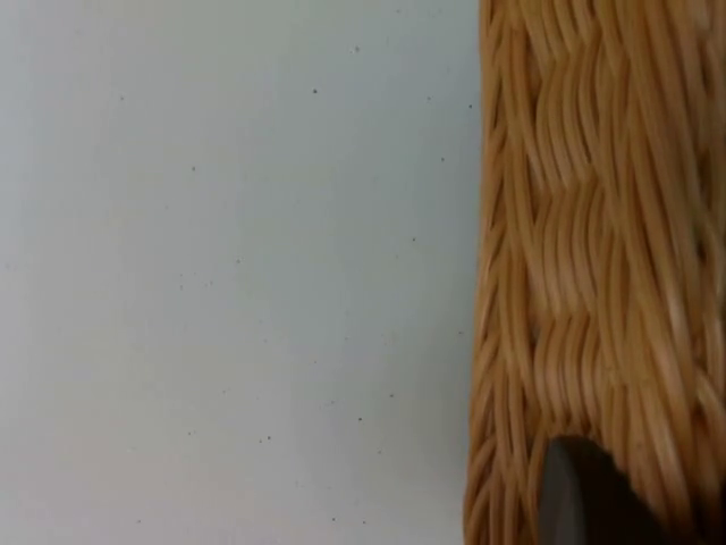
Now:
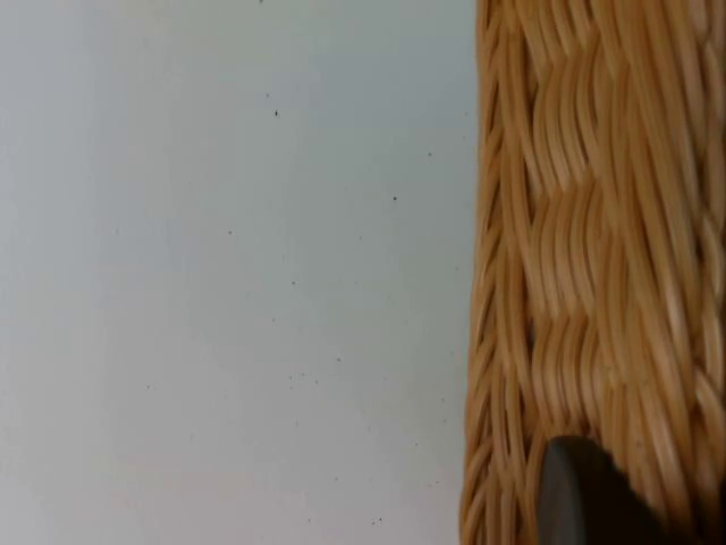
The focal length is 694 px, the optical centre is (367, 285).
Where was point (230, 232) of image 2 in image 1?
[120, 96]
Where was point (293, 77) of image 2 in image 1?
out of view
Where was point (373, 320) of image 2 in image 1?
[280, 220]
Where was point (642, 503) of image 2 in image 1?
on the gripper
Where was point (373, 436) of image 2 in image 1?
[271, 346]
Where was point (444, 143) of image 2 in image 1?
[372, 36]
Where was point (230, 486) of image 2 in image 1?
[102, 389]
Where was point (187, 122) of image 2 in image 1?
out of view
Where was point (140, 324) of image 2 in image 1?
[0, 190]
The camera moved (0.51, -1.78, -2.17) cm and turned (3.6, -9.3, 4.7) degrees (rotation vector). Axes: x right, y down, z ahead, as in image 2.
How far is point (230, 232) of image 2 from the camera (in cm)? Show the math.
In image 1: (120, 96)
Lens distortion: small
Without the rotation = (120, 96) rotated by (-3.6, 9.3, -4.7) degrees = (232, 164)
Parallax in y = 164 − 232 = -68 px
Pixels from centre = 164 − 285 = -121 px
Depth = (focal length × move down − pixels from centre × move ahead) ÷ parallax = (694 × (-1.78) − (-121) × (-2.17)) ÷ (-68) = (-1235.32 − 262.57) ÷ (-68) = -1497.89 ÷ (-68) = 22.0 cm
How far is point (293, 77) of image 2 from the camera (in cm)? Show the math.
In image 1: out of view, so can't triangulate
Estimated depth ≈ 24.5 cm
